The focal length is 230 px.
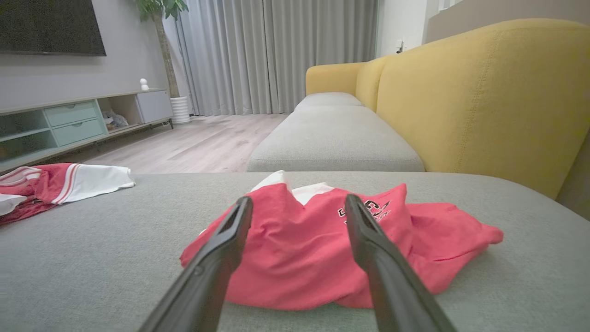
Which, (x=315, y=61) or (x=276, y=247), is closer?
(x=276, y=247)

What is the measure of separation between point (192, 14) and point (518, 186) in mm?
4280

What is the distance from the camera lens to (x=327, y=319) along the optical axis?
0.195 metres

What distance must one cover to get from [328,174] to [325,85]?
2.628 meters

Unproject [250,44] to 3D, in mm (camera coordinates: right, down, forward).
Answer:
(-664, -2092, 3374)

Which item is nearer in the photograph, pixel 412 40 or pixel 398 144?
pixel 398 144

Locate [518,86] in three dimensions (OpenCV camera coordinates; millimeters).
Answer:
(489, -215, 474)

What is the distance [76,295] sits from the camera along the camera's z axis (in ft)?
0.734

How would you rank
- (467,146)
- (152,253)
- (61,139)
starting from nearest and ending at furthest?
(152,253)
(467,146)
(61,139)

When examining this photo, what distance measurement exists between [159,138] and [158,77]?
1.195 m

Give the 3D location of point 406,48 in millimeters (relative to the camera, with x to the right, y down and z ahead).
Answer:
(926, -1136, 1867)

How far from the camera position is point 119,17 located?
244.6 cm

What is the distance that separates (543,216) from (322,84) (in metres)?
2.804

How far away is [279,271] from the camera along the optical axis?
19.1 cm

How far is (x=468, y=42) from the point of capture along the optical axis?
0.553 m

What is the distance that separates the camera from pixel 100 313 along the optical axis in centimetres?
20.7

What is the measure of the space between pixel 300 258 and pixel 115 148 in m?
2.744

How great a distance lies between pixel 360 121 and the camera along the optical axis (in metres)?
1.023

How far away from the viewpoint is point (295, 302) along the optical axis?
7.43 inches

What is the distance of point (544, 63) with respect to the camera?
0.449 m

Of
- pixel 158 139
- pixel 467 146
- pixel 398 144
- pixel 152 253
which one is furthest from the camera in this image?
pixel 158 139

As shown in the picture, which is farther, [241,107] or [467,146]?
[241,107]

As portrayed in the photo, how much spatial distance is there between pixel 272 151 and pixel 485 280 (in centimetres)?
62.4
